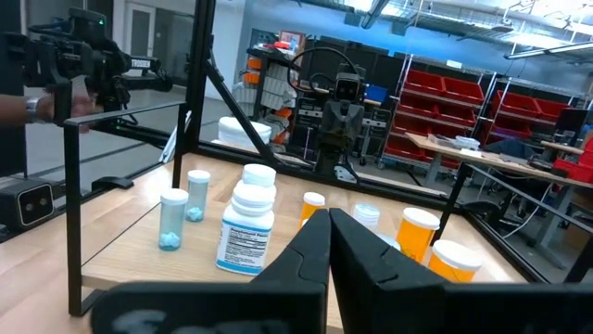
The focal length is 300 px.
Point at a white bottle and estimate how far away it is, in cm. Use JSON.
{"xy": [247, 216], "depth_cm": 28.2}
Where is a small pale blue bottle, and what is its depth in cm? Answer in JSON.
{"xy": [198, 176], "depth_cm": 36.1}
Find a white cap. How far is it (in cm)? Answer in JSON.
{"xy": [460, 258], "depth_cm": 28.9}
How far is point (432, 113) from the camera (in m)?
4.28
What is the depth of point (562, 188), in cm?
287.9
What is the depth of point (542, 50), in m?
4.31
